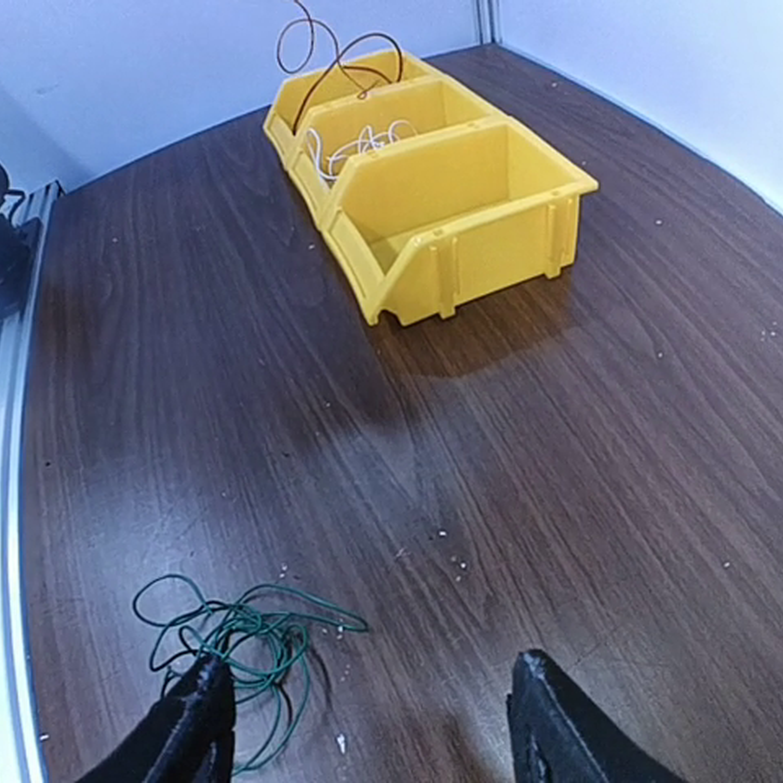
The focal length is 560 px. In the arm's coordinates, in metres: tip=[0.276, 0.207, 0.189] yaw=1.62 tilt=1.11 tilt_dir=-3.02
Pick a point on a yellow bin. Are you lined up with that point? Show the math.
Yellow bin: at (423, 188)
Where the gripper would land if it went straight down: (429, 736)
Offset right in the image ≈ 0.030 m
Offset up in the image ≈ 0.379 m
Image right, in the arm's axes = (cos(yaw), sin(yaw)) = (cos(1.62), sin(1.62)) = (-0.049, 0.999)
Image up, in the arm's axes = (-sin(yaw), cos(yaw)) = (-0.999, -0.049)
Move = offset right × image right + offset up × image up = 0.030 × (-0.049, 0.999) + 0.379 × (-0.999, -0.049) = (-0.380, 0.011) m
Goal = tip + move = (0.276, 0.207) + (-0.380, 0.011) = (-0.104, 0.218) m
Distance to move = √((-0.380)² + 0.011²) = 0.380 m
Lined up (within 0.02 m)? 0.380 ≥ 0.02, so no
